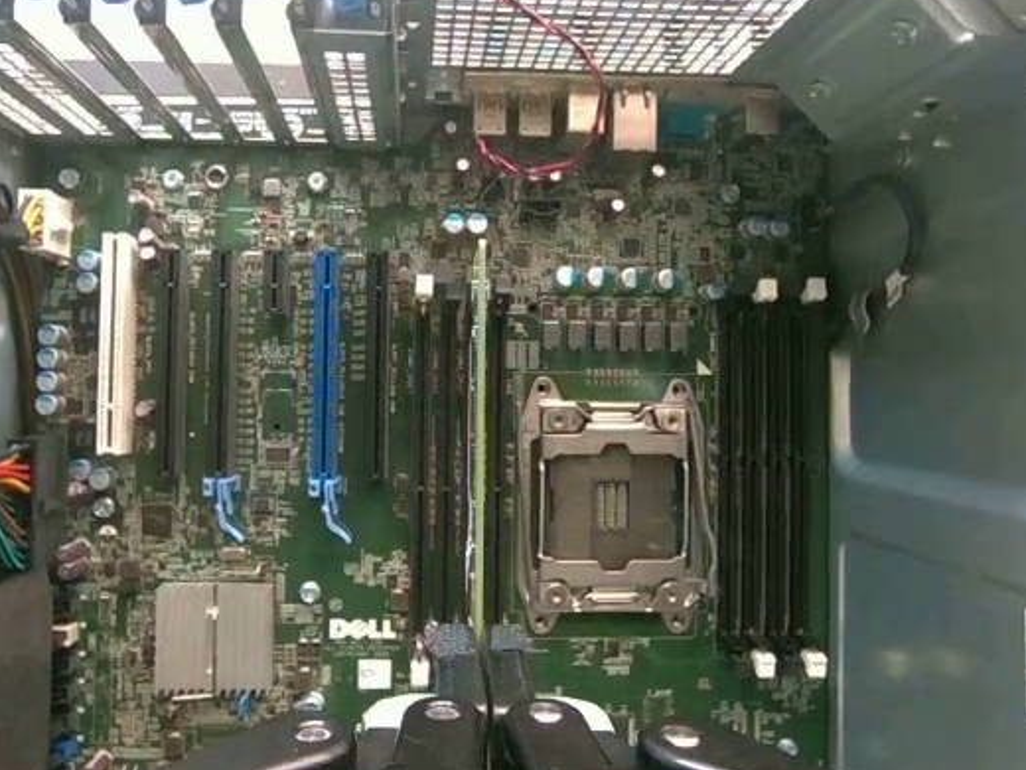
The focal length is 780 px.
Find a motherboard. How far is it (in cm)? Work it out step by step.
Pixel: (381, 399)
Opposite edges: (72, 470), (823, 436)
Size in pixels = sqrt((823 - 72)^2 + (470 - 436)^2) = 752 px
True size: about 30.3 cm
Depth = focal length * true size / size in pixels = 780 * 30.3 / 752 = 31.4 cm
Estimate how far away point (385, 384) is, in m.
0.31
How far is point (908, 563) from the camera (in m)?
0.27
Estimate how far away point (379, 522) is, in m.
0.31
